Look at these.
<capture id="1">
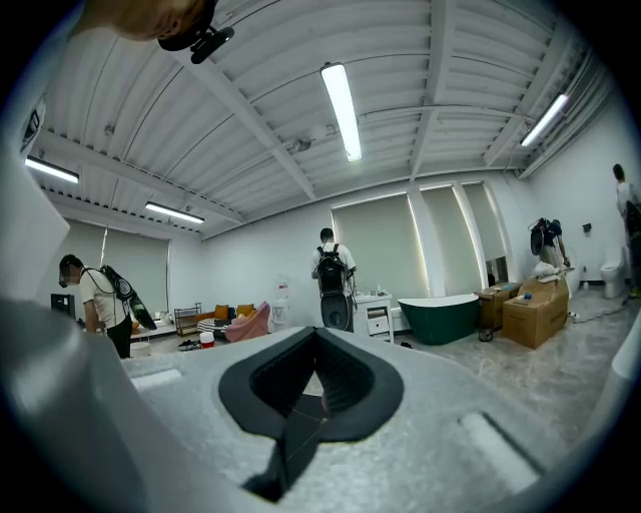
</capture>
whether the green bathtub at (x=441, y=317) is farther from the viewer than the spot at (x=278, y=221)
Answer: No.
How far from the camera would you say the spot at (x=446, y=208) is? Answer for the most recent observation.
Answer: Around 2.39 meters.
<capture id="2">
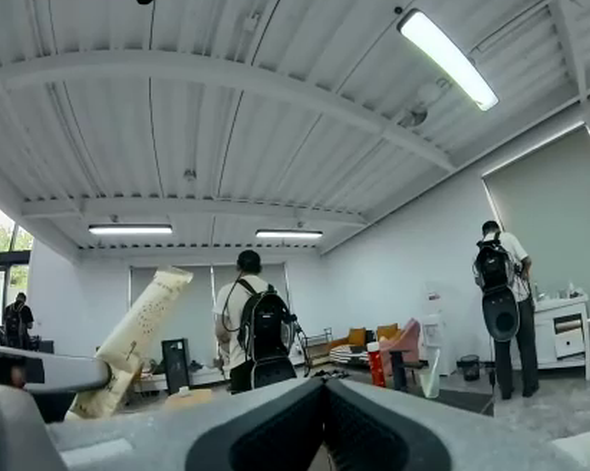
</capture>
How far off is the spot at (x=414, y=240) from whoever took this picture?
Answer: Around 3.29 meters.
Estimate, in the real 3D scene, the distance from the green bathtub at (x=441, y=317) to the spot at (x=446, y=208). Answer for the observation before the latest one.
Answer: Around 2.09 meters.
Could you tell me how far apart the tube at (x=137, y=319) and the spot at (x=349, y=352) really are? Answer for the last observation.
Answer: Around 4.10 meters.
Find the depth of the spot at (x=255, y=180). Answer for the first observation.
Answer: Around 2.40 meters.
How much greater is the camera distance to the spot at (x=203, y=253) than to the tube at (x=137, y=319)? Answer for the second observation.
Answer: Around 4.43 meters.
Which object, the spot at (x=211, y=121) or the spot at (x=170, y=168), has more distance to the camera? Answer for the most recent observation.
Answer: The spot at (x=170, y=168).
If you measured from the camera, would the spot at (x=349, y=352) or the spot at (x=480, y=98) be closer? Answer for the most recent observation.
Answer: The spot at (x=480, y=98).
